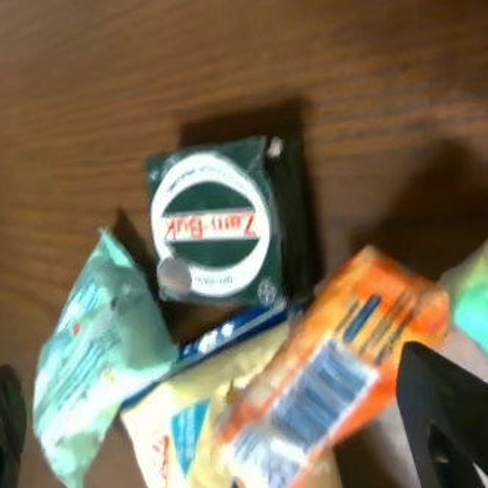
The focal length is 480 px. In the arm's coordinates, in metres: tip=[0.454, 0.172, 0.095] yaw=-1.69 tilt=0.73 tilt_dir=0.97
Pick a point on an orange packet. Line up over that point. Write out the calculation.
Orange packet: pixel (323, 389)
Going straight down, the gripper lands at: (303, 331)
Gap right in the picture ≈ 0.007 m
Gap up in the picture ≈ -0.014 m
Picture right, in the arm's axes = (cos(yaw), sin(yaw)) = (cos(-1.69), sin(-1.69)) = (-0.119, -0.993)
Picture up, in the arm's axes = (-sin(yaw), cos(yaw)) = (0.993, -0.119)
Move = gap right * picture right + gap up * picture up = 0.007 * (-0.119, -0.993) + (-0.014) * (0.993, -0.119) = (-0.015, -0.005) m
Target = tip + move = (0.454, 0.172) + (-0.015, -0.005) = (0.439, 0.167) m
Distance to move = sqrt((-0.015)^2 + (-0.005)^2) = 0.016 m
Lined up before the move (within 0.02 m)? 0.016 < 0.02, so yes
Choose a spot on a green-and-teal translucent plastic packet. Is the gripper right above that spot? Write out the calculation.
Green-and-teal translucent plastic packet: pixel (108, 352)
Going straight down, the gripper lands at: (303, 331)
Gap right in the picture ≈ -0.104 m
Gap up in the picture ≈ -0.040 m
Picture right, in the arm's axes = (cos(yaw), sin(yaw)) = (cos(-1.69), sin(-1.69)) = (-0.119, -0.993)
Picture up, in the arm's axes = (-sin(yaw), cos(yaw)) = (0.993, -0.119)
Move = gap right * picture right + gap up * picture up = -0.104 * (-0.119, -0.993) + (-0.040) * (0.993, -0.119) = (-0.027, 0.108) m
Target = tip + move = (0.454, 0.172) + (-0.027, 0.108) = (0.427, 0.280) m
Distance to move = sqrt((-0.027)^2 + 0.108^2) = 0.111 m
Lined up (within 0.02 m)? 0.111 >= 0.02, so no
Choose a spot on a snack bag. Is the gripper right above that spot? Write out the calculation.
Snack bag: pixel (167, 416)
Going straight down, the gripper lands at: (303, 331)
Gap right in the picture ≈ -0.072 m
Gap up in the picture ≈ -0.061 m
Picture right, in the arm's axes = (cos(yaw), sin(yaw)) = (cos(-1.69), sin(-1.69)) = (-0.119, -0.993)
Picture up, in the arm's axes = (-sin(yaw), cos(yaw)) = (0.993, -0.119)
Move = gap right * picture right + gap up * picture up = -0.072 * (-0.119, -0.993) + (-0.061) * (0.993, -0.119) = (-0.052, 0.079) m
Target = tip + move = (0.454, 0.172) + (-0.052, 0.079) = (0.402, 0.251) m
Distance to move = sqrt((-0.052)^2 + 0.079^2) = 0.095 m
Lined up (within 0.02 m)? 0.095 >= 0.02, so no
